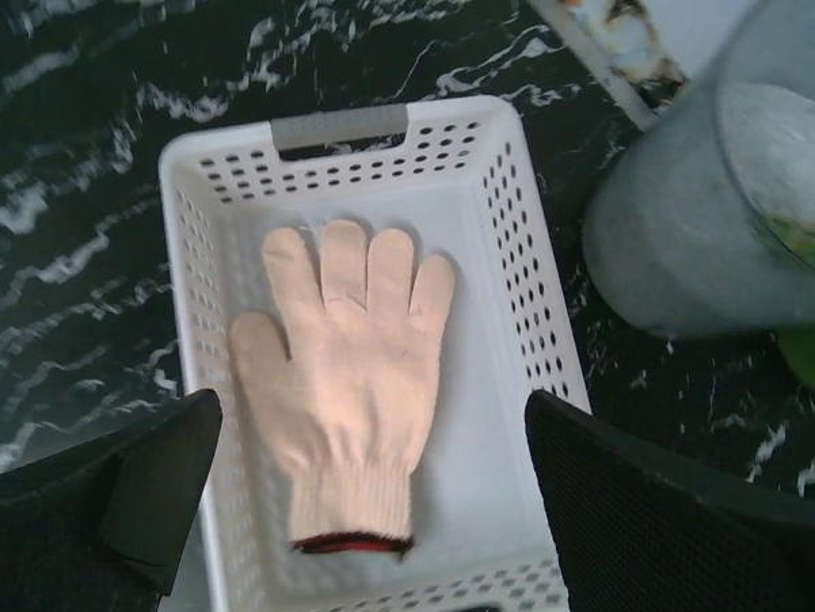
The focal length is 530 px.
| left/right shift for the white basket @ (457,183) | right: 5.7 centimetres |
| gripper lateral delta to the glove | left: 2.2 centimetres |
| the white basket approach depth from fingertips | 25.0 centimetres |
| fingertip approach offset of the glove | 10.2 centimetres |
